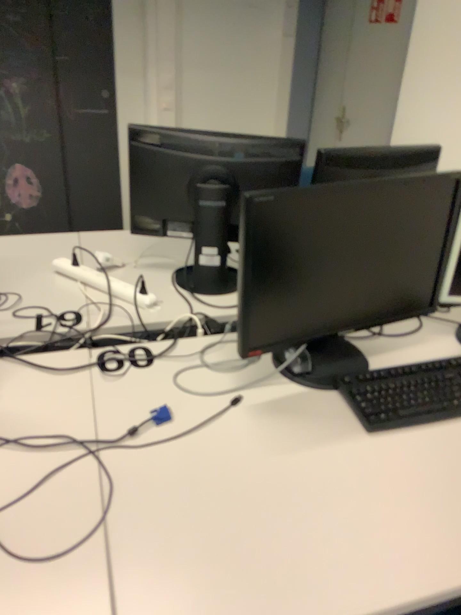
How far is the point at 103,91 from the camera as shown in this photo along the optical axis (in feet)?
12.1

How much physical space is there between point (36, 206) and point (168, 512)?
136 inches

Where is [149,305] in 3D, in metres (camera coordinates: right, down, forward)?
(-0.25, 0.01, 1.54)

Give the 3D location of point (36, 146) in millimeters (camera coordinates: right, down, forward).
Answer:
(-1424, -1134, 3689)

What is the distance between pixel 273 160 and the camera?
158cm

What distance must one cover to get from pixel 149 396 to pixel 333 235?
549 mm

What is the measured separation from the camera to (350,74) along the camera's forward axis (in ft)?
10.7

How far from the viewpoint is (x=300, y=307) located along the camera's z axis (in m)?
1.12

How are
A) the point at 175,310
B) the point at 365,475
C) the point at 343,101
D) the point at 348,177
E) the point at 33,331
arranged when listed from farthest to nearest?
the point at 343,101, the point at 348,177, the point at 175,310, the point at 33,331, the point at 365,475

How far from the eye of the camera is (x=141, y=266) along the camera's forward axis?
5.81ft

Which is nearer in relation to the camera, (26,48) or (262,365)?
(262,365)

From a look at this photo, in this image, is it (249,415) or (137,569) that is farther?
(249,415)

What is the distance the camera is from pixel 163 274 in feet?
5.68

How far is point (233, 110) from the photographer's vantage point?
3.95m

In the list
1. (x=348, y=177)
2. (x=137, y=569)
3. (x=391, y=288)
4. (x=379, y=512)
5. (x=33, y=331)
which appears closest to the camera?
(x=137, y=569)

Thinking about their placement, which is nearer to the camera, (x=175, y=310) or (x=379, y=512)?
(x=379, y=512)

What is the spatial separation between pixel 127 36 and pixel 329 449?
350 cm

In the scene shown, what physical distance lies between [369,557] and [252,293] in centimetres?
52

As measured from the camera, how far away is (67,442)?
101 cm

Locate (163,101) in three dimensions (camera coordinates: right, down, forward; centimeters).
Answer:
(-49, -149, 374)

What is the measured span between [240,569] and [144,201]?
1.16 metres

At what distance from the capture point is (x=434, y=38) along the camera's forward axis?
2.22 m

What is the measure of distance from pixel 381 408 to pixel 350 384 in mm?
99
